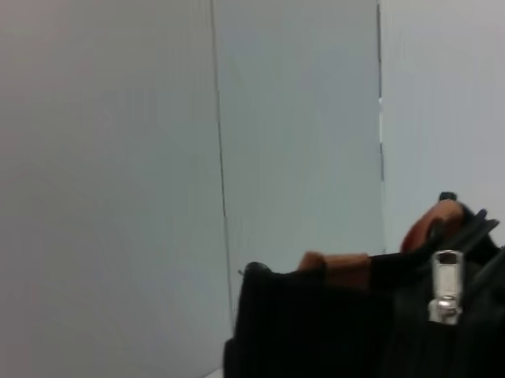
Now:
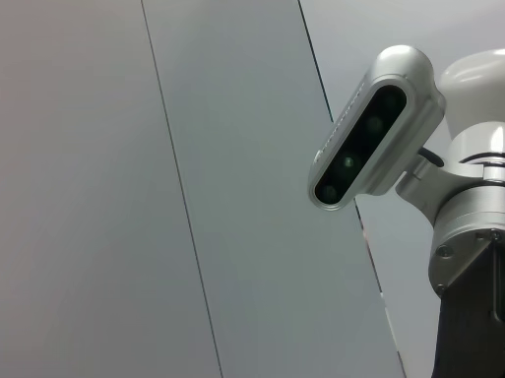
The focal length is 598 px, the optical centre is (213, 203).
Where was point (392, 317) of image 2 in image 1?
[383, 107]
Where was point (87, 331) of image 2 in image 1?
[92, 47]
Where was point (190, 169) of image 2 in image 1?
out of view
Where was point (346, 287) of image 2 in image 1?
[348, 68]
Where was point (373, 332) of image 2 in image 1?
[363, 118]
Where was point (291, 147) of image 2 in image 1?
out of view
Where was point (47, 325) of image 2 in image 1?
[52, 30]
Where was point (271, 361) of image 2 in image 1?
[265, 123]
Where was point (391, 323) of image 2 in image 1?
[380, 113]
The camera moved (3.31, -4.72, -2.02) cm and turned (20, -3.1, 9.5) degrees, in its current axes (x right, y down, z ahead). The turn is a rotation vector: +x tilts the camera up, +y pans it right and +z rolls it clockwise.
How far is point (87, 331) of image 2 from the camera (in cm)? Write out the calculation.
In image 1: (92, 47)
Lens distortion: small
Without the rotation = (92, 47) rotated by (-20, 3.1, -9.5) degrees = (122, 278)
Parallax in y = 278 - 331 = -53 px
Pixels from centre = 278 - 203 = 75 px
Depth = (focal length * move down - pixels from centre * move ahead) / parallax = (598 * (-4.72) - 75 * (-2.02)) / (-53) = (-2822.56 - (-151.5)) / (-53) = -2671.06 / (-53) = 50.4 cm
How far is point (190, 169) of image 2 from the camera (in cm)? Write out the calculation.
In image 1: out of view, so can't triangulate
Estimated depth ≈ 67.8 cm
